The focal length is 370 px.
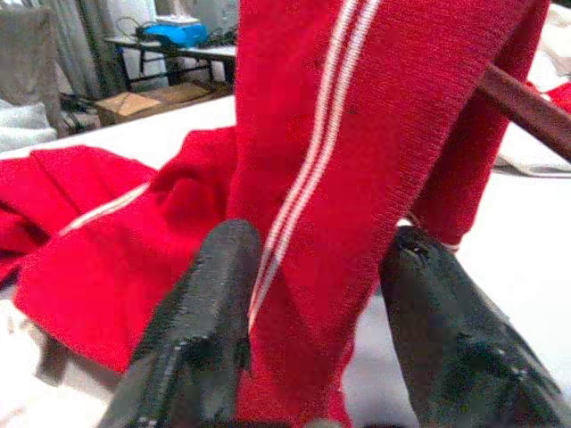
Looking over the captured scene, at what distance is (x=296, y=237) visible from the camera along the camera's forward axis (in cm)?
10.0

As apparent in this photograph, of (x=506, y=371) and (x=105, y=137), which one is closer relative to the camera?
(x=506, y=371)

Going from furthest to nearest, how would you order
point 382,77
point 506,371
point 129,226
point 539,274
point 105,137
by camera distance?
point 105,137 > point 539,274 > point 129,226 > point 382,77 > point 506,371

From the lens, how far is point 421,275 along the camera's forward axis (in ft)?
0.23

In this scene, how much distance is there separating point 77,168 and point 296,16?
25.7 centimetres

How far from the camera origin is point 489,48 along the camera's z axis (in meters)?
0.07

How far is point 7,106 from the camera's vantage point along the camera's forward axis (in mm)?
1029

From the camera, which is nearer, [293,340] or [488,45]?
[488,45]

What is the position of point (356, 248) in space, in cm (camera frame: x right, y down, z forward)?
(1.6, 0.8, 8.4)

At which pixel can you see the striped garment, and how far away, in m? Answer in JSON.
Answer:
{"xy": [356, 134], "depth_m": 0.085}

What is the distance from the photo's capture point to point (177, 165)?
0.19m

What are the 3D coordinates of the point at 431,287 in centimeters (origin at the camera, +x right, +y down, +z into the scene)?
(2.7, 1.4, 6.9)

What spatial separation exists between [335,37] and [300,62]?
14mm

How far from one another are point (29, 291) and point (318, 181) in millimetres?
174

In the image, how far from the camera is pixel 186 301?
0.06 metres

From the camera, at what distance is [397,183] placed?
7.7 cm

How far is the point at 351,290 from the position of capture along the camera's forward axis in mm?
86
